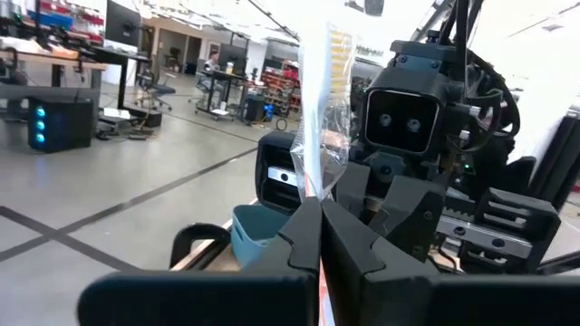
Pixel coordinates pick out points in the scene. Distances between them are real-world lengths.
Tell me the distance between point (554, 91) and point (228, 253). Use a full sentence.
The distance of point (554, 91) from point (228, 253) is about 5645 millimeters.
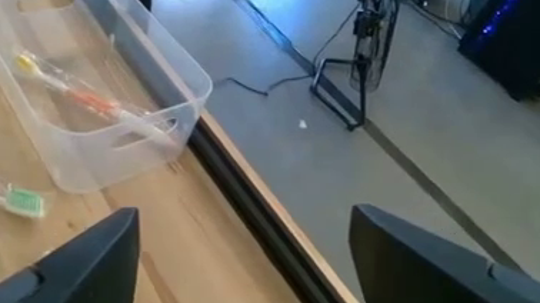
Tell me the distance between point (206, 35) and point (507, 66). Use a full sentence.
The distance of point (206, 35) from point (507, 66) is about 1614 millimeters.
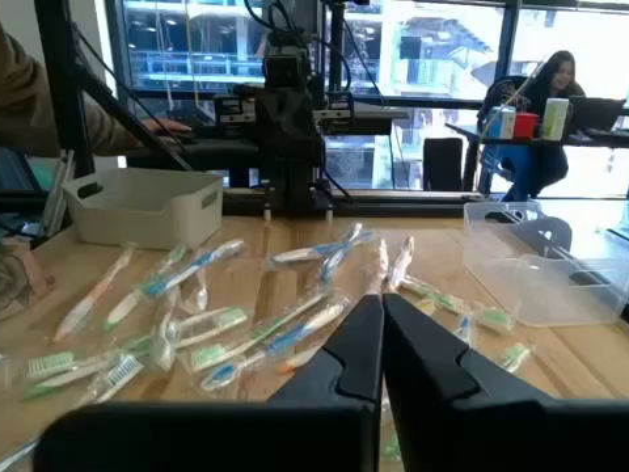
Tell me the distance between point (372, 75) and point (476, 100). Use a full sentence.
The distance of point (372, 75) from point (476, 100) is about 942 millimeters.
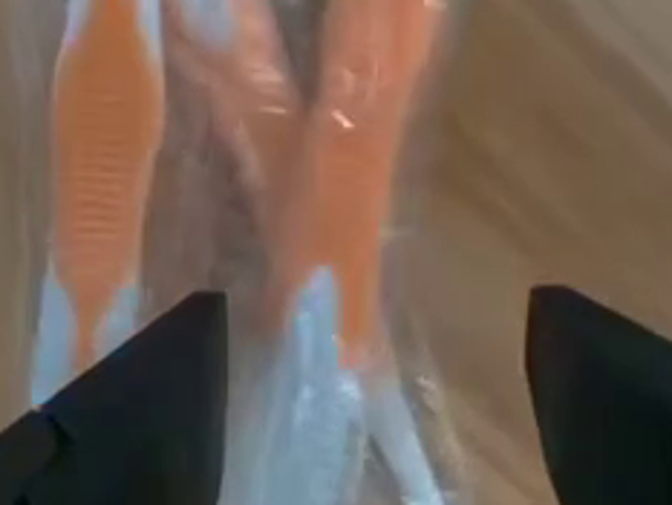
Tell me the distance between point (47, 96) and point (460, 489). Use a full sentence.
The distance of point (47, 96) from point (460, 489) is about 79 millimeters.
